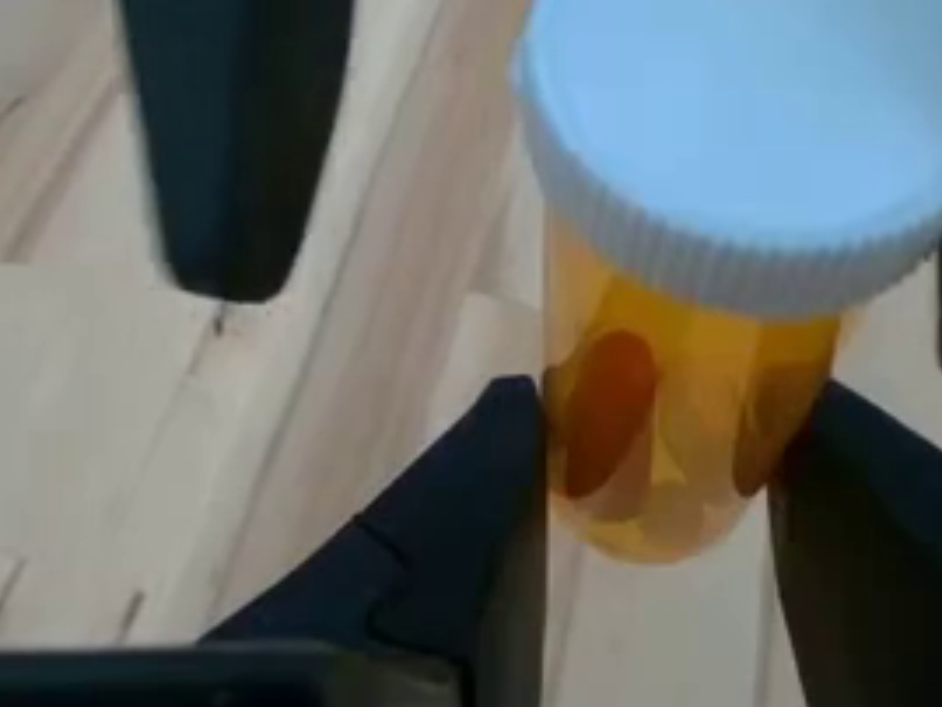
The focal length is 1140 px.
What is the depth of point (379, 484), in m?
0.27
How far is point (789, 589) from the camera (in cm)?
9.4
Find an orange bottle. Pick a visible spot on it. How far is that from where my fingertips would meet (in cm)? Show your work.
Where the fingertips would meet: pixel (649, 429), depth ≈ 11.0 cm
Orange bottle: pixel (761, 117), depth ≈ 5.7 cm
Ahead = object depth - fingertip depth = 5.7 - 11.0 = -5.3 cm
Right of the fingertips ≈ 0.1 cm
Down from the fingertips ≈ -2.5 cm
Distance = √(ahead² + right² + down²) = √((-5.3)² + 0.1² + (-2.5)²) = 5.9 cm
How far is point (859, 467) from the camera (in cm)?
8.2
